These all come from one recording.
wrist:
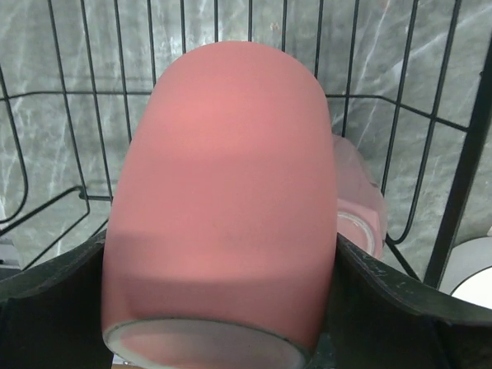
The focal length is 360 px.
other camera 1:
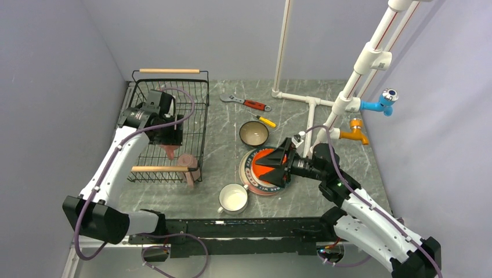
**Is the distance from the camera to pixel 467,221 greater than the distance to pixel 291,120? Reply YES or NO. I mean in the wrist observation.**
YES.

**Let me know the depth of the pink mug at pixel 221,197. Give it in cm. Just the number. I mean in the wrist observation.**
9.6

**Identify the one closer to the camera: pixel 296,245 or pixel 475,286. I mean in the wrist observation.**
pixel 296,245

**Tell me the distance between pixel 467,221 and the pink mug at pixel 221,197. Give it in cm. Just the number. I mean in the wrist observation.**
32.8

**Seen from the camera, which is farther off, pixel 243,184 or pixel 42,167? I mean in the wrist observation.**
pixel 42,167

